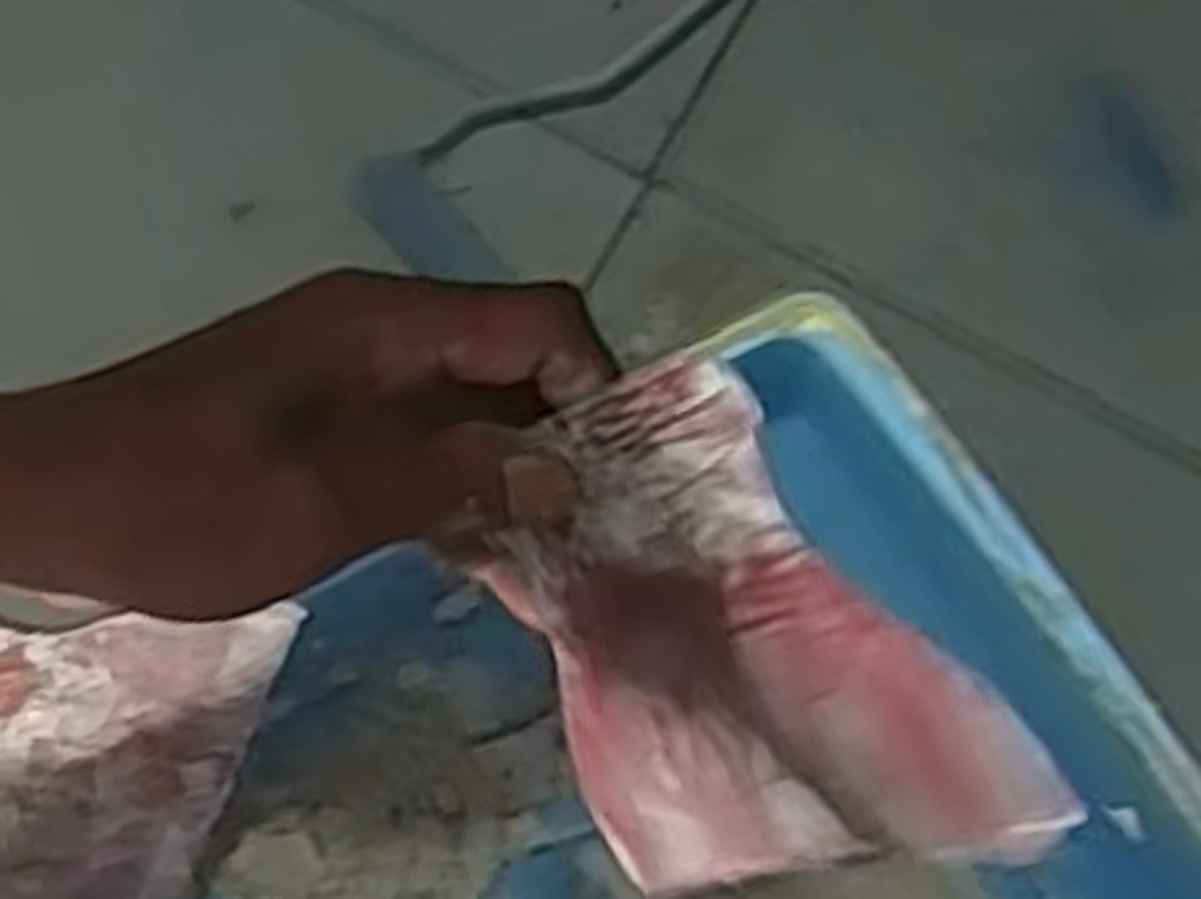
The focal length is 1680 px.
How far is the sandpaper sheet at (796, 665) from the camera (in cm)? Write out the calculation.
Endpoints: (633, 370), (1037, 858)
Actual size ≈ 13.3 cm
Apparent size = √((1037 - 633)² + (858 - 370)²) = 634 px
Depth = focal length · actual size / apparent size = 1680 · 13.3 / 634 = 35.2 cm
